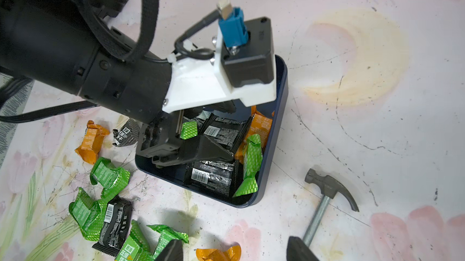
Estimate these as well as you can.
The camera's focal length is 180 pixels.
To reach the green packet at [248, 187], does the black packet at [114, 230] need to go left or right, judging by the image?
right
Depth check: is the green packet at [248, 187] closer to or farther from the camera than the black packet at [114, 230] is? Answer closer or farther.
closer
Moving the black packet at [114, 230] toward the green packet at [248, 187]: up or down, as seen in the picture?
up
